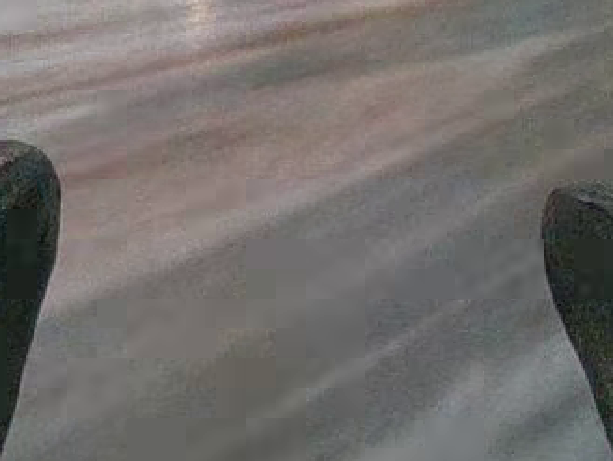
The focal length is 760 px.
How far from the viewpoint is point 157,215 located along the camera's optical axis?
0.193m

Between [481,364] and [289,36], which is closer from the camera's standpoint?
[481,364]

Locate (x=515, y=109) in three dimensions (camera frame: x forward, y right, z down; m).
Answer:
(0.262, 0.071, -0.042)

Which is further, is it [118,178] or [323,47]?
[323,47]

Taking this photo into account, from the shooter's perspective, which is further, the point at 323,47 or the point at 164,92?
the point at 323,47

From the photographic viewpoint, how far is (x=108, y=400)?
0.154 m

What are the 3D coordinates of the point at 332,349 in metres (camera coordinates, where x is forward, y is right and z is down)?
(0.174, 0.006, 0.026)

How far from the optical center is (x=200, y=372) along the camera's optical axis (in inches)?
6.43

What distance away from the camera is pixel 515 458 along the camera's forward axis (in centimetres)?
16.5

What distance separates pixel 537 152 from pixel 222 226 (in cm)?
11.0

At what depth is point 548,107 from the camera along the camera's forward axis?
0.875ft

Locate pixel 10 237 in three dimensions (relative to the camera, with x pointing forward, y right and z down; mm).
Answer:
(81, -32, 1)

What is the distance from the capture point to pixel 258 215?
0.658ft

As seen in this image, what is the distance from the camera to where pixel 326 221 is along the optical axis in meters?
0.204

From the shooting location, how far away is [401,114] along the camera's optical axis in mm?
247

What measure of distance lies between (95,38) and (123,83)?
0.028 metres

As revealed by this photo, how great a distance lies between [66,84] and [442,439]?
148 millimetres

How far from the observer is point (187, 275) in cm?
18.1

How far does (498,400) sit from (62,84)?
151 millimetres

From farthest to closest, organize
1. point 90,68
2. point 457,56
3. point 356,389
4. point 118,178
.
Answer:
point 457,56 > point 90,68 > point 118,178 > point 356,389

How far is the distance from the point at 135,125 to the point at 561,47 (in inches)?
7.05

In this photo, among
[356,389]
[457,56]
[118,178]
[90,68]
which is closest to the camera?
[356,389]
